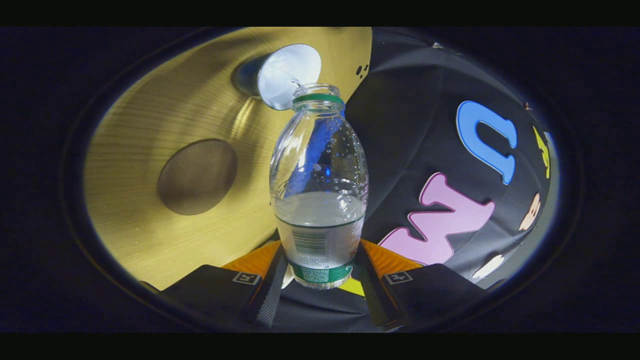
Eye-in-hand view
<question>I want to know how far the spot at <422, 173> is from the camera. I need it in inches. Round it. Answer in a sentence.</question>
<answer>The camera is separated from the spot at <422, 173> by 14 inches.</answer>
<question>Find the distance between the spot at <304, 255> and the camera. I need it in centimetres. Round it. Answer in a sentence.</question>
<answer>The camera is separated from the spot at <304, 255> by 10 centimetres.</answer>
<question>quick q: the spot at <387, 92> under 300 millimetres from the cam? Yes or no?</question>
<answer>No</answer>
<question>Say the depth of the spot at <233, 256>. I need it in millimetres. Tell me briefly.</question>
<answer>The spot at <233, 256> is at a depth of 272 millimetres.</answer>
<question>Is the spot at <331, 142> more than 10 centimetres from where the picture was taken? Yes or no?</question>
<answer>No</answer>
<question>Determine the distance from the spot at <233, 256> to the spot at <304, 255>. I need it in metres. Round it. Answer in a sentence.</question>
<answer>A straight line from the spot at <233, 256> to the spot at <304, 255> would be 0.28 metres long.</answer>
